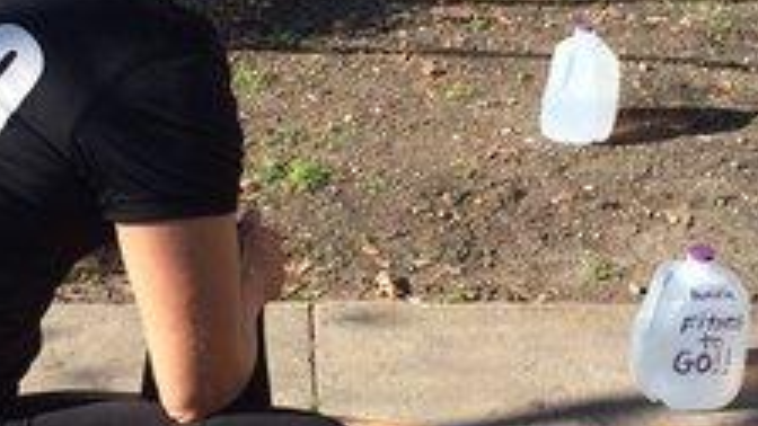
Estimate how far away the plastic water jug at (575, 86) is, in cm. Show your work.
Opposite edges: (590, 28), (571, 146)
True size ≈ 32.9 cm
Apparent size = sqrt((590 - 571)^2 + (146 - 28)^2) = 120 px
Focal length ≈ 1740 px
Depth = focal length * true size / apparent size = 1740 * 32.9 / 120 = 477.1 cm
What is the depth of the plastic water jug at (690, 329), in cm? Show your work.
Opposite edges: (695, 246), (694, 411)
True size ≈ 33.2 cm
Apparent size = sqrt((695 - 694)^2 + (411 - 246)^2) = 165 px
Depth = focal length * true size / apparent size = 1740 * 33.2 / 165 = 350.1 cm
